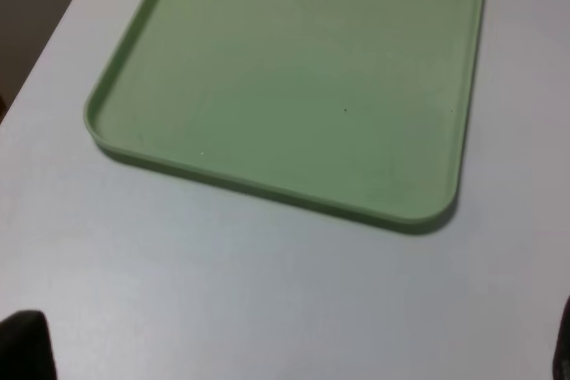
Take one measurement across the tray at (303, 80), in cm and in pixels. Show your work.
Real span: about 27.0 cm
Opposite edges: (120, 44), (470, 93)
Span in pixels = sqrt((470 - 120)^2 + (93 - 44)^2) = 353 px
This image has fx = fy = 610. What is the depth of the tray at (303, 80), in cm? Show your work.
Distance from the camera = focal length * real span / span in pixels = 610 * 27.0 / 353 = 46.7 cm
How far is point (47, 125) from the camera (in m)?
0.45
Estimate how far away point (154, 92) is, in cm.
45.9
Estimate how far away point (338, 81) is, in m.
0.46
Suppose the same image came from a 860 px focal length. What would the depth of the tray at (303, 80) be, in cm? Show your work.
Distance from the camera = focal length * real span / span in pixels = 860 * 27.0 / 353 = 65.8 cm
